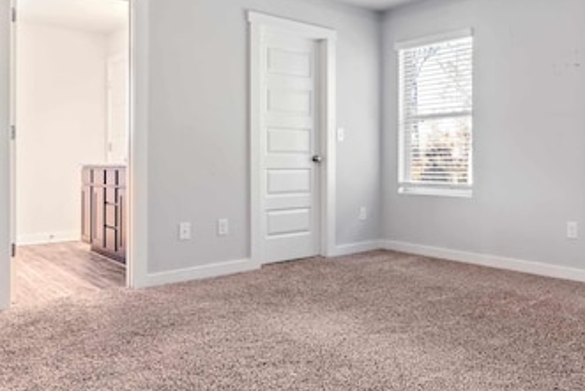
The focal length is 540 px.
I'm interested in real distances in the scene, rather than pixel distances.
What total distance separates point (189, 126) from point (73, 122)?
10.8 ft

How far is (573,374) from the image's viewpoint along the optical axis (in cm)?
219

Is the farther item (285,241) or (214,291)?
(285,241)

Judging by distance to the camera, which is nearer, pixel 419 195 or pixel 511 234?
pixel 511 234

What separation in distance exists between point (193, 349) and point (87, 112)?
5125 mm

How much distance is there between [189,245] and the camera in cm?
440

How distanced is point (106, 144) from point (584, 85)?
18.6ft

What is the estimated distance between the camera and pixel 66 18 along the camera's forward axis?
643cm

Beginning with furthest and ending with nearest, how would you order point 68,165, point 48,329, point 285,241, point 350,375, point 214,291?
1. point 68,165
2. point 285,241
3. point 214,291
4. point 48,329
5. point 350,375

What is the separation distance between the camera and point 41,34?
6.77 meters

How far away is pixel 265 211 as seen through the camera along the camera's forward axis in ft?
16.0

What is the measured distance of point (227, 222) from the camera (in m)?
4.58

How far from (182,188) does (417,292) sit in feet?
6.38

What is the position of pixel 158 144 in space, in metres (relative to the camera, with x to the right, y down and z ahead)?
(-0.96, -0.39, 4.21)

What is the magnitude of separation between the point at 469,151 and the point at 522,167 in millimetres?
578

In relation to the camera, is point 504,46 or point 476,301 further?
point 504,46

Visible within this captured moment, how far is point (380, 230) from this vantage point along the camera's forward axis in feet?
18.5

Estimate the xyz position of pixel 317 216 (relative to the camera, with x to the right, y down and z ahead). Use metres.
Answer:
(0.26, 0.20, 5.28)

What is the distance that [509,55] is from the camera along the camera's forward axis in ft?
14.0

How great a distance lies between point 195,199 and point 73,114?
3405 millimetres

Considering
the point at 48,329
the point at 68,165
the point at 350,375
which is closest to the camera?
the point at 350,375

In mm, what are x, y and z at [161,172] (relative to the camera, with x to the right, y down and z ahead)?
(-938, -177, 4235)

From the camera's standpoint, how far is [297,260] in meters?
5.04
